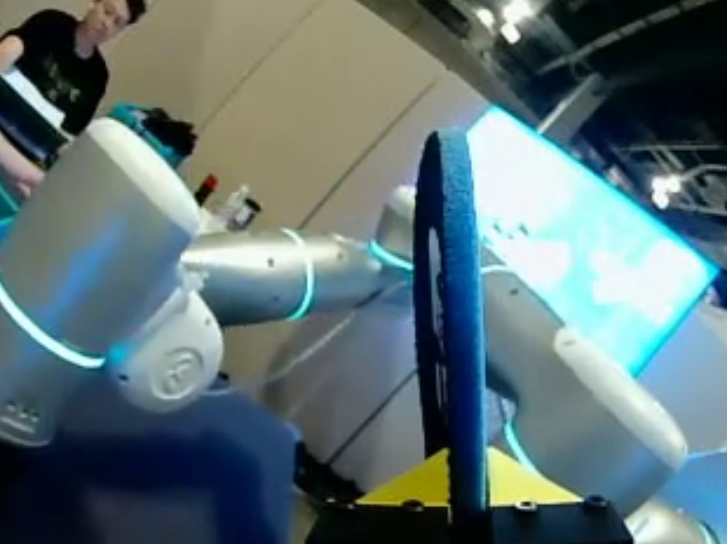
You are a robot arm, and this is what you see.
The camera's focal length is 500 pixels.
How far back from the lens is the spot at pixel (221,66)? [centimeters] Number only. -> 225.6
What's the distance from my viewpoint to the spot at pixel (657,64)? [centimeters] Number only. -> 388.0
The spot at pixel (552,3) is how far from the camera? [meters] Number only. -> 4.336
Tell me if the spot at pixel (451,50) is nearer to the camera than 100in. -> no
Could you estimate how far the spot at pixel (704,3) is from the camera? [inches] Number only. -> 110.8
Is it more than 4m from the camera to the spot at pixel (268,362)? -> no
